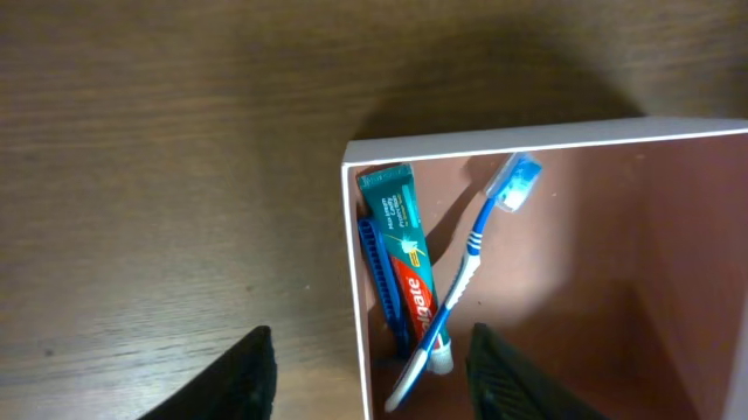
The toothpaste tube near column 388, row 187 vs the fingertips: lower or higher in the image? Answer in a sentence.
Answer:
In the image, the toothpaste tube near column 388, row 187 appears higher than the fingertips.
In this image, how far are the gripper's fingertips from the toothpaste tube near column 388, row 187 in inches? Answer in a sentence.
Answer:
The gap is 5.8 in.
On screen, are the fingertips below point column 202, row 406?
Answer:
No.
